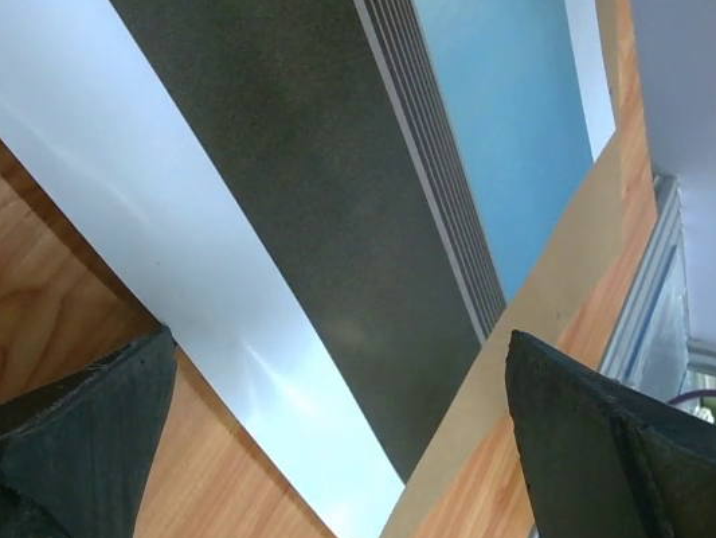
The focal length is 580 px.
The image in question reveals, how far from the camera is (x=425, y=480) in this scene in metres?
0.266

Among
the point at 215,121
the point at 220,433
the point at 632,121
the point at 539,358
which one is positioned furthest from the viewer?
the point at 632,121

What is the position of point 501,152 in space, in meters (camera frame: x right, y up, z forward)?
(0.066, 0.054, 0.271)

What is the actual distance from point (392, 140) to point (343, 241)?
4.2 centimetres

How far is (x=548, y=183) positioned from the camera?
31.7 cm

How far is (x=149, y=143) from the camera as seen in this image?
5.36 inches

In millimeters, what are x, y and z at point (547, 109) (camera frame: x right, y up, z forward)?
(97, 82, 302)

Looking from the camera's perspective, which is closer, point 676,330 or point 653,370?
point 653,370

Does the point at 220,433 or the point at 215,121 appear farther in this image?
the point at 220,433

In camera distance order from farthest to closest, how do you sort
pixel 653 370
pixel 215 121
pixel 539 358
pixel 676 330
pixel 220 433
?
pixel 676 330 → pixel 653 370 → pixel 220 433 → pixel 215 121 → pixel 539 358

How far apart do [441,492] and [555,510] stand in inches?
7.05

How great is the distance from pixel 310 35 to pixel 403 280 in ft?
0.320

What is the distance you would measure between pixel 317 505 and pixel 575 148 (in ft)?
0.805

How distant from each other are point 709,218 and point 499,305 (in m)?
0.399

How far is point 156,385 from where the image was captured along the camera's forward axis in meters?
0.132

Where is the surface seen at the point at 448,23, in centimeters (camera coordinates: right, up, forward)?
(3.4, 9.3, 22.1)

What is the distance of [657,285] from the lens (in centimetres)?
55.7

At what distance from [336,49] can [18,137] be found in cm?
9.7

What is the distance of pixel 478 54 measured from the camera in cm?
24.1

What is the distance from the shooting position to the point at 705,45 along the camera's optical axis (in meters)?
0.437

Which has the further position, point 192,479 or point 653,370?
point 653,370

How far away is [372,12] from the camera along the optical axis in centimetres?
18.7

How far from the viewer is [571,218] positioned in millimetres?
351
